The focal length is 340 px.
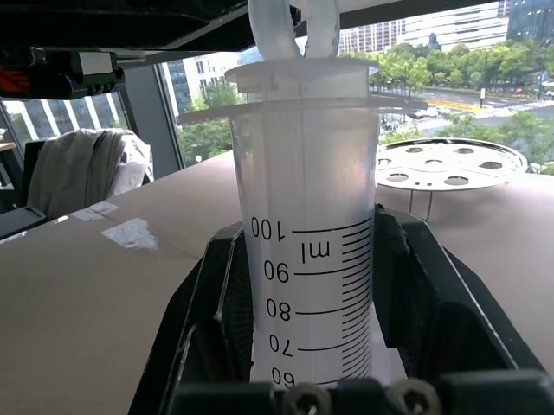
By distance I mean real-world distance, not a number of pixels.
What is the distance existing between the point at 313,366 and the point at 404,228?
0.137 ft

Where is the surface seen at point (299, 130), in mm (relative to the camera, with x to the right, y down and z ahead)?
(5, -16, 71)

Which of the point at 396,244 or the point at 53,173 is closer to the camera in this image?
the point at 396,244

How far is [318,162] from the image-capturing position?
7.2 cm

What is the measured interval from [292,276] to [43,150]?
109.7cm

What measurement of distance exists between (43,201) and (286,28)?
3.509ft

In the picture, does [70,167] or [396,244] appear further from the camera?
[70,167]

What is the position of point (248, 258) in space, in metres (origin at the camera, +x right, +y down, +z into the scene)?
(-0.007, 0.013, 0.086)

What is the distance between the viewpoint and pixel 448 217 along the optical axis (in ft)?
1.240

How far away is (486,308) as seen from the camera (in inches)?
2.41

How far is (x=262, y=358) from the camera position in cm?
9.2

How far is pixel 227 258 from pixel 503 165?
45.1 centimetres

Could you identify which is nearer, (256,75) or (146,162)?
(256,75)

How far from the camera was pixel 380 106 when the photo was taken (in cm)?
7.0

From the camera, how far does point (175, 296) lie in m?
0.069

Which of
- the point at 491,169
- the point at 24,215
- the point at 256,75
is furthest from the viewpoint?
the point at 24,215

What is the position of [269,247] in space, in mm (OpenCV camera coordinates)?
(-1, 9, 79)

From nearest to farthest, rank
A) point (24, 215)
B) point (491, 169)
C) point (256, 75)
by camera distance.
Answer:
point (256, 75), point (491, 169), point (24, 215)

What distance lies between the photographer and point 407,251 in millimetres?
72

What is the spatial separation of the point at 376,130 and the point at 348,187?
0.015m

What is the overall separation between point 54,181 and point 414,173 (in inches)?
36.35

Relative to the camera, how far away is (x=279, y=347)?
8.8cm

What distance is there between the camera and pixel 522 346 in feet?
0.190
